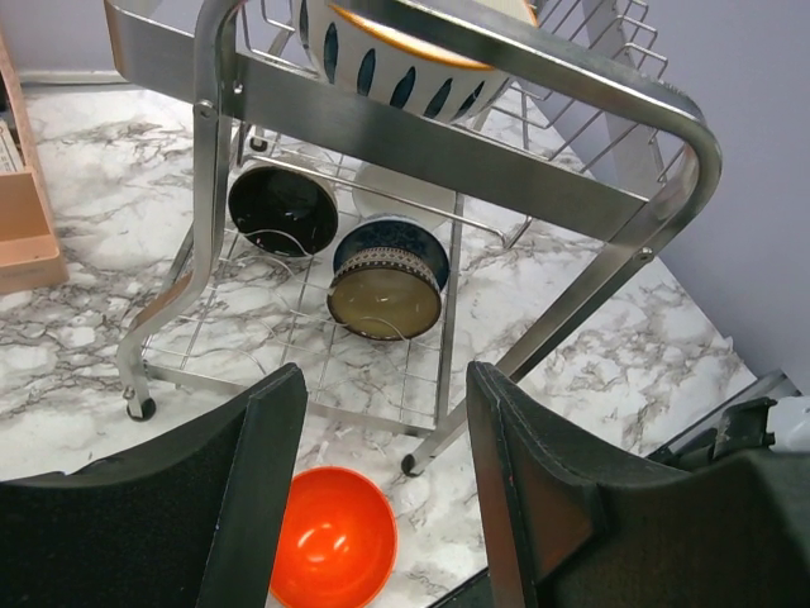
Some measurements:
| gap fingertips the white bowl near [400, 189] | 41cm |
